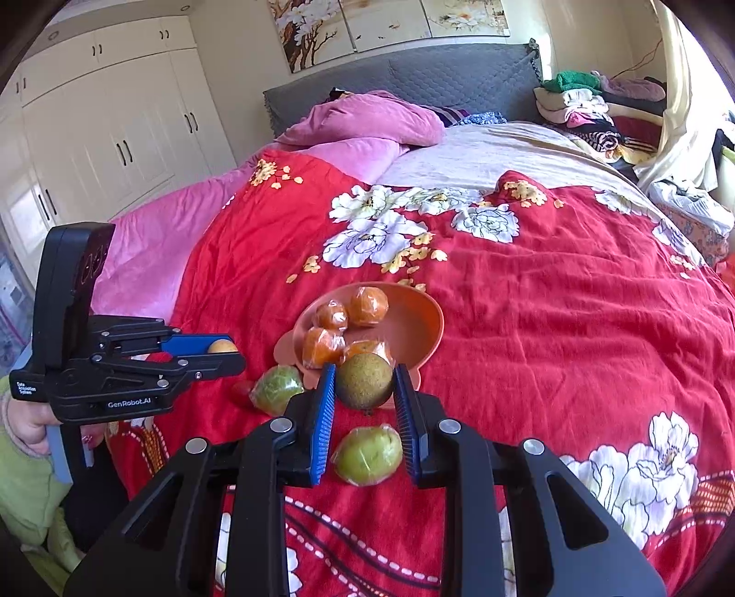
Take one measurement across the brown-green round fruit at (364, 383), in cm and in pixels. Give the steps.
Physical size ≈ 2.4 cm
Endpoints: (364, 353), (364, 411)
Size in pixels = 411 − 353 = 58 px
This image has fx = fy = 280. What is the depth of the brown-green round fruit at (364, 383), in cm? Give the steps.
Distance from the camera = focal length × physical size ÷ size in pixels = 280 × 2.4 ÷ 58 = 11.6 cm
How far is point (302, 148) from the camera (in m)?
0.886
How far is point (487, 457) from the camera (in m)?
0.062
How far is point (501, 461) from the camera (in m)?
0.066
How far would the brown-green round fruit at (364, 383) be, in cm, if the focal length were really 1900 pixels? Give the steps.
Distance from the camera = focal length × physical size ÷ size in pixels = 1900 × 2.4 ÷ 58 = 78.6 cm
